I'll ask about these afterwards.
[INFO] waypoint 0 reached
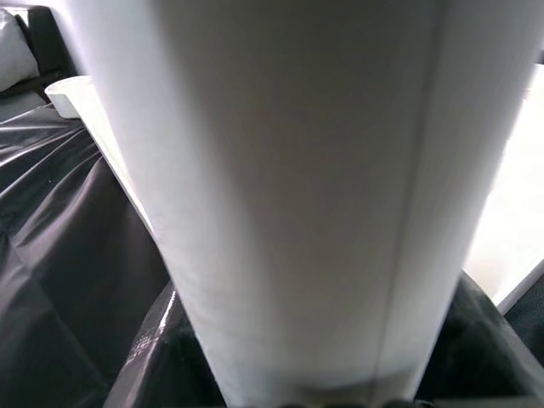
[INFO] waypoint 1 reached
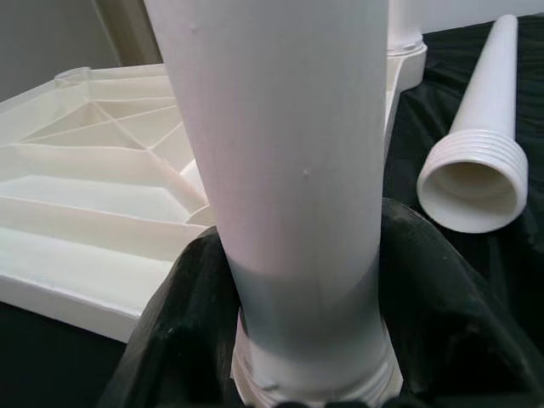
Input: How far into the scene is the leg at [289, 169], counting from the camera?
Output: 54 mm
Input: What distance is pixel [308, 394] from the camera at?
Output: 82 mm
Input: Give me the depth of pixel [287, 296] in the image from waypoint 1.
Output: 67 mm
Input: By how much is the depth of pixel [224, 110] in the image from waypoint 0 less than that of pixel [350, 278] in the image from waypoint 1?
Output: 25 mm
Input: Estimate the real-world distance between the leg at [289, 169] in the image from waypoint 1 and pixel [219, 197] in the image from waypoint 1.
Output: 14 mm
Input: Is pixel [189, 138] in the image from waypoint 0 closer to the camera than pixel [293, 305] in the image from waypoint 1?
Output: yes
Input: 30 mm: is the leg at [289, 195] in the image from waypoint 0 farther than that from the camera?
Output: yes
